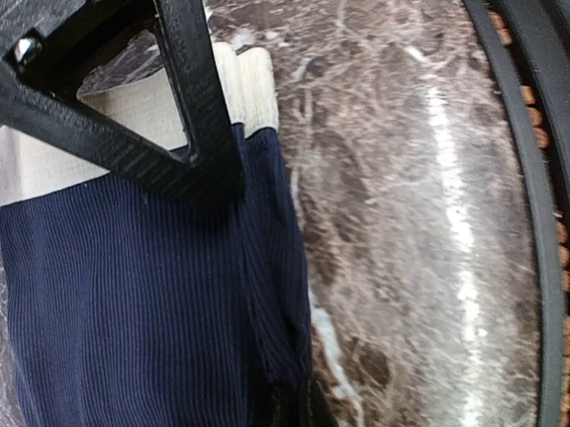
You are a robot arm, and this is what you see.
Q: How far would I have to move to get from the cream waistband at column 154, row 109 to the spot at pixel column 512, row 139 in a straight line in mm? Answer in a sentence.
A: Going straight from the cream waistband at column 154, row 109 to the spot at pixel column 512, row 139 covers 133 millimeters.
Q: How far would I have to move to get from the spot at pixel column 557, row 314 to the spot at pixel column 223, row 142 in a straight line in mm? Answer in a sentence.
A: Going straight from the spot at pixel column 557, row 314 to the spot at pixel column 223, row 142 covers 117 millimeters.
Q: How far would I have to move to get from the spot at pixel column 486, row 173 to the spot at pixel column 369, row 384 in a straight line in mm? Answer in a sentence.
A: Going straight from the spot at pixel column 486, row 173 to the spot at pixel column 369, row 384 covers 77 millimeters.
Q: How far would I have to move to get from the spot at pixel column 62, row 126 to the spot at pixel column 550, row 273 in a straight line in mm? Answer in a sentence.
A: Going straight from the spot at pixel column 62, row 126 to the spot at pixel column 550, row 273 covers 142 millimeters.
